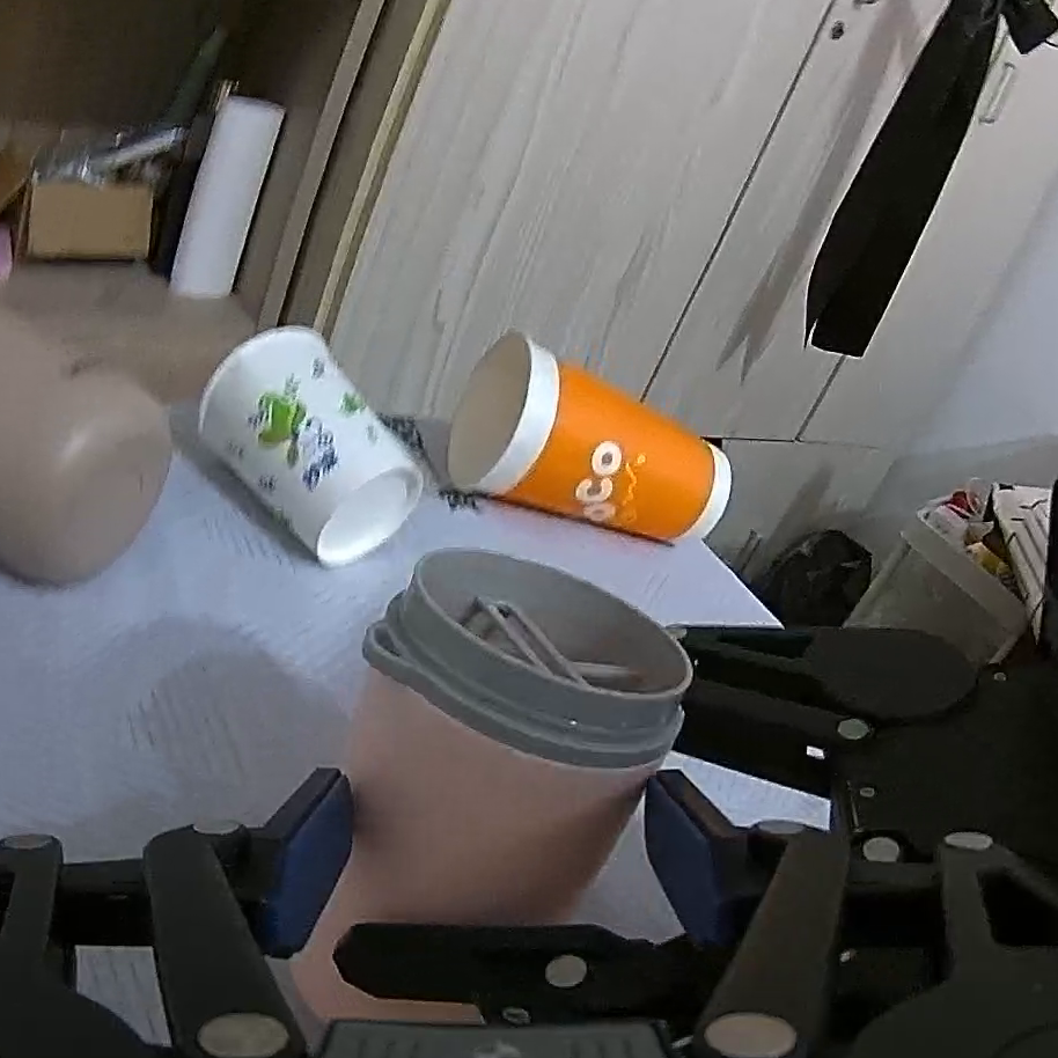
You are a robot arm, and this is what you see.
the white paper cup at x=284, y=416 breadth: 58 millimeters
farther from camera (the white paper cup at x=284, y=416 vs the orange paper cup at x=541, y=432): the orange paper cup
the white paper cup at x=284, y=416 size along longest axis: 100 millimeters
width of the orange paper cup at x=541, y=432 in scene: 68 millimeters
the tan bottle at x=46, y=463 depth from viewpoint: 238 millimeters
